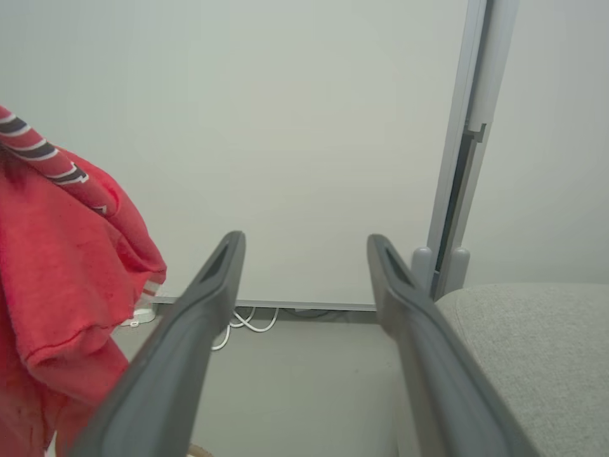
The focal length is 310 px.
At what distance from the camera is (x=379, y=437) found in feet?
1.80

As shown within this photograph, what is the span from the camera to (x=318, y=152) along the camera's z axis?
1.953 feet

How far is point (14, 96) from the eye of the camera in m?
0.59

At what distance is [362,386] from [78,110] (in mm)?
793

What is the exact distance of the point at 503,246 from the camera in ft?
2.14

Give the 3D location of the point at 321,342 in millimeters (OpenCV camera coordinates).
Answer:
(41, 275, 748)

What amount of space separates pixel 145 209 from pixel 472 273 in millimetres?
738

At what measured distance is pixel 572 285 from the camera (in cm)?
38.0

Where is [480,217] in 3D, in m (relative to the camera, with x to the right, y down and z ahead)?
(0.362, -0.023, 0.629)

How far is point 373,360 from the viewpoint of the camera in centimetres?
69.9

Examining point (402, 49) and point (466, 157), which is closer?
point (402, 49)

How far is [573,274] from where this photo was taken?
0.67m

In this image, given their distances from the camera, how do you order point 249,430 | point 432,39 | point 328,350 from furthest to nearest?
point 328,350 → point 249,430 → point 432,39

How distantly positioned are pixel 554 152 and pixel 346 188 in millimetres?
392

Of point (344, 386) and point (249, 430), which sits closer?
point (249, 430)

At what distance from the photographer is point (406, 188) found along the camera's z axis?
61.4 cm

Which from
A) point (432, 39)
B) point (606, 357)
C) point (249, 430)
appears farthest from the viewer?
point (249, 430)

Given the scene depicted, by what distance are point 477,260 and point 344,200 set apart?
1.074 feet

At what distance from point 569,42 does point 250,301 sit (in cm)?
80.4

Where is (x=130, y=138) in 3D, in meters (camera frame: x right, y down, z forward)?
(-0.344, -0.179, 0.609)

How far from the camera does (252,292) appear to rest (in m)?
0.76

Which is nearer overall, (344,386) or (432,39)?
(432,39)

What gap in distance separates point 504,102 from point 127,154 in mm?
719
